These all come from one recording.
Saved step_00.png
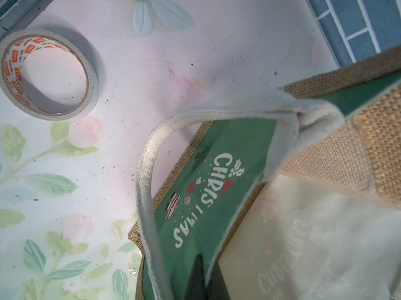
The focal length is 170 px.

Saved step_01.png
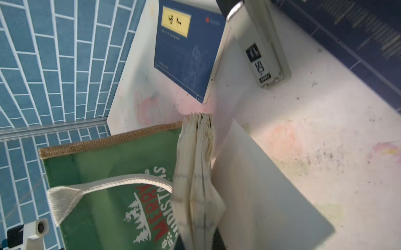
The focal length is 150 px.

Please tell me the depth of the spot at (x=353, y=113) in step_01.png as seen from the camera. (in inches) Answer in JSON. {"value_in": 6.3}
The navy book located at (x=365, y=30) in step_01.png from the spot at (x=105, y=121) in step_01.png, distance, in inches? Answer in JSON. {"value_in": 37.7}
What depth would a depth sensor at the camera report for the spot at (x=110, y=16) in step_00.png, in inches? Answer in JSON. {"value_in": 9.1}
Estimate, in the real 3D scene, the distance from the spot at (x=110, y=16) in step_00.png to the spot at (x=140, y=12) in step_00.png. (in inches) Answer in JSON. {"value_in": 1.6}
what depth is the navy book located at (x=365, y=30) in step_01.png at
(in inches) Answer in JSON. {"value_in": 5.7}
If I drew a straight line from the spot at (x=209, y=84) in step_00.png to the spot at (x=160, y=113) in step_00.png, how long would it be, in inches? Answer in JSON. {"value_in": 3.6}
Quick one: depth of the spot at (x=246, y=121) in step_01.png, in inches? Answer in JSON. {"value_in": 9.5}
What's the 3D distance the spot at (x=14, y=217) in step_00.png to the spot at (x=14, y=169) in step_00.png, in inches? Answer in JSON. {"value_in": 2.4}
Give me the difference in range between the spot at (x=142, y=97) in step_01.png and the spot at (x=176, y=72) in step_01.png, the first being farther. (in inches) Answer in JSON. {"value_in": 6.0}
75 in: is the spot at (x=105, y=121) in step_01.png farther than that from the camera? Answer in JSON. {"value": false}
